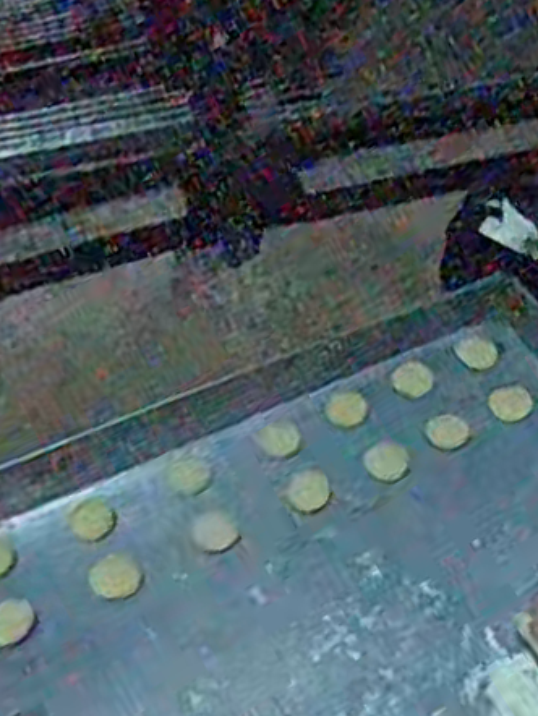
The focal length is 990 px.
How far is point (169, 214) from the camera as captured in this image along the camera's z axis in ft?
3.058

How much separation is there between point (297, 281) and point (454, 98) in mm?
209

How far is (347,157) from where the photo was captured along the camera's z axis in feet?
2.913

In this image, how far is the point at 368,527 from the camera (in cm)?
72.6

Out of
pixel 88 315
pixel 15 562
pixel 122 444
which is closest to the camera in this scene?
pixel 15 562

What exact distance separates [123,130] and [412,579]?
476mm

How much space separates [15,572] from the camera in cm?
73.2

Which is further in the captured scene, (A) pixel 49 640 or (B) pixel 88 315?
(B) pixel 88 315

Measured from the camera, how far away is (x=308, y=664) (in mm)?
655

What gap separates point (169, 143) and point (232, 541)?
379mm

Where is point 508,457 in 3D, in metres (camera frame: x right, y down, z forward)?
(0.183, 0.076, 0.744)

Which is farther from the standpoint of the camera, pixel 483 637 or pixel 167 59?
pixel 167 59

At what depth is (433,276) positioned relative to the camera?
2.800ft

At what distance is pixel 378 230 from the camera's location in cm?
88.7

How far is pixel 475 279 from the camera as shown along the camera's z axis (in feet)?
2.743

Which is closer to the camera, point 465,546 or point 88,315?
point 465,546

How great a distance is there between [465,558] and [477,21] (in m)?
0.452

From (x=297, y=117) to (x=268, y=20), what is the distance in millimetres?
83

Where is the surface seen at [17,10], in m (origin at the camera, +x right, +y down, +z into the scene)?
(-0.209, -0.289, 0.862)

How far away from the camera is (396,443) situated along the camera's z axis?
77.2 cm

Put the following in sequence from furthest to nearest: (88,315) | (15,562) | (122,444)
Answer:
(88,315), (122,444), (15,562)

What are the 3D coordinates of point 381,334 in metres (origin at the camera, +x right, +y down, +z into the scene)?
(0.097, -0.020, 0.847)

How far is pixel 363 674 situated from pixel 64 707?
0.654 ft
